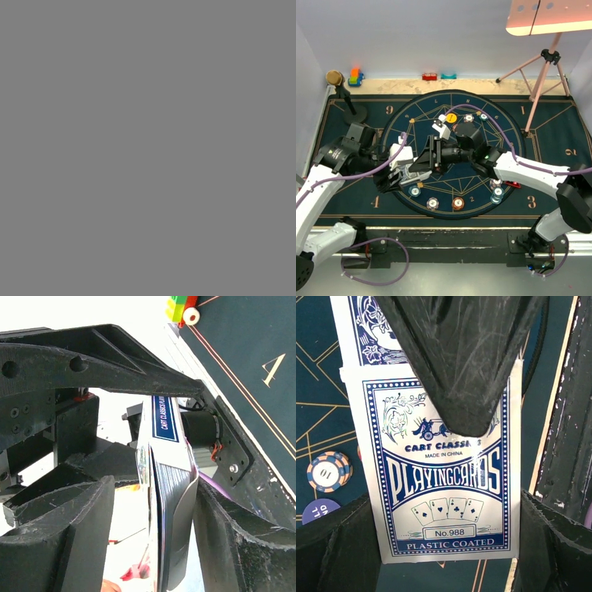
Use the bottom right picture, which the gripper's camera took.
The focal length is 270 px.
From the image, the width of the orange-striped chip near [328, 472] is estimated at 1.6 in.
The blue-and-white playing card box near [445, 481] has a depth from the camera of 4.1 in.
